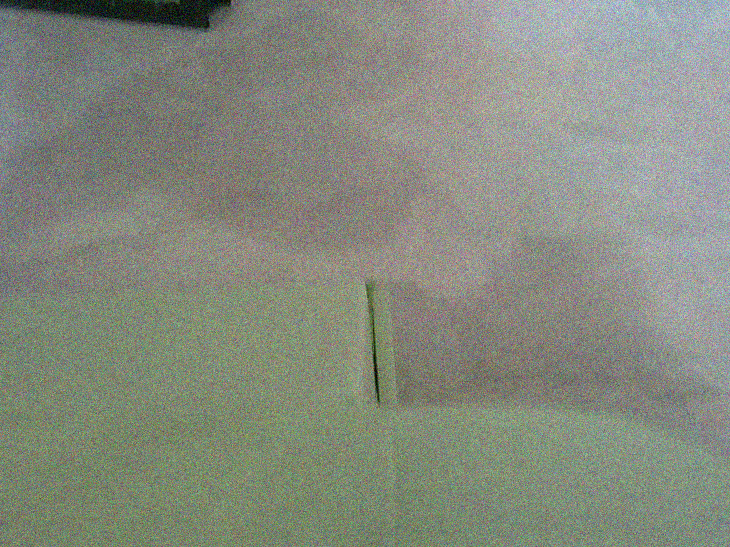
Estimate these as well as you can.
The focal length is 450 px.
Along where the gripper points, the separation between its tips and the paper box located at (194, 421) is 1.0 inches.
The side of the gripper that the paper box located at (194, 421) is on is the left.
